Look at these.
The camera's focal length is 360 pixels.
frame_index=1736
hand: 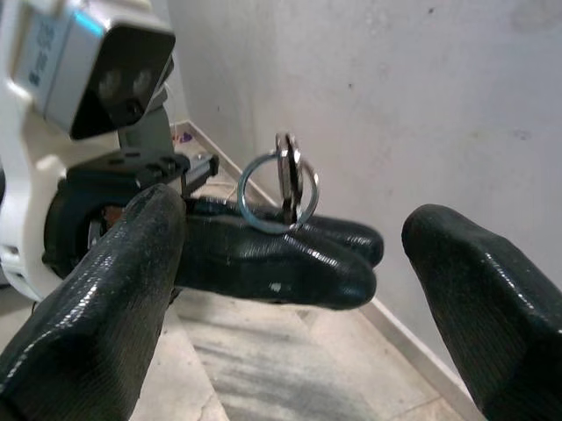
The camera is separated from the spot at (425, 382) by 0.90 m.
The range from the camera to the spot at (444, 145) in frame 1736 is 0.68 m.
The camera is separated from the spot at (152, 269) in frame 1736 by 0.07 m.
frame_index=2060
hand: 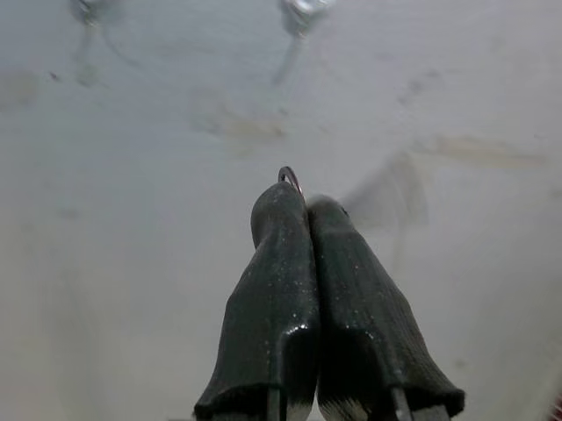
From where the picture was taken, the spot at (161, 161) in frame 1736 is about 0.13 m away.
